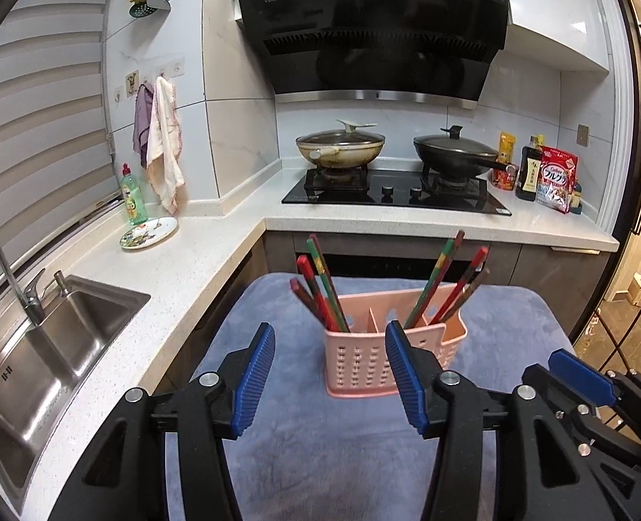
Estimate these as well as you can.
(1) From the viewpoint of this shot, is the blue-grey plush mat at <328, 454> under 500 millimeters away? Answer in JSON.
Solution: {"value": true}
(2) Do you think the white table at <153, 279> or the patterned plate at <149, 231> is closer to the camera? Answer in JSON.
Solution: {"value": "white table"}
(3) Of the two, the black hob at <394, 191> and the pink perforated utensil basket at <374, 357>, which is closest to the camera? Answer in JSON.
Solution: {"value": "pink perforated utensil basket"}
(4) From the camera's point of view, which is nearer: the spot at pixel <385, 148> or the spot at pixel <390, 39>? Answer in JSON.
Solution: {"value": "spot at pixel <390, 39>"}
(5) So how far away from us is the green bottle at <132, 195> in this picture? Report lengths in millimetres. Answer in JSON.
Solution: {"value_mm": 754}
